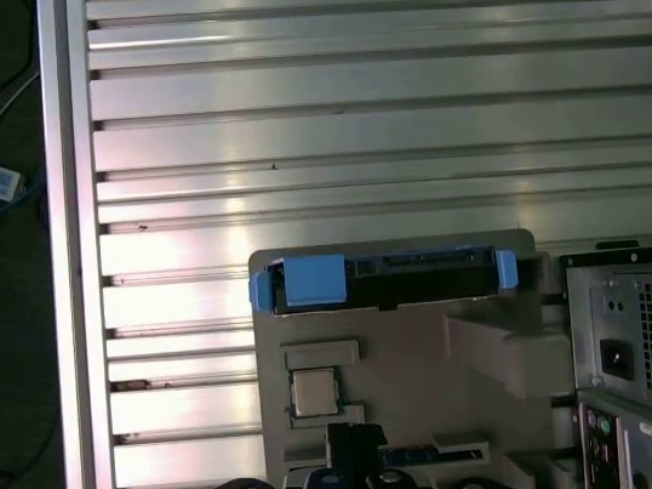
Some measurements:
The small square chip is approximately 3.3 centimetres in width.
Given the disk and the small square chip, the farther one from the lens is the small square chip.
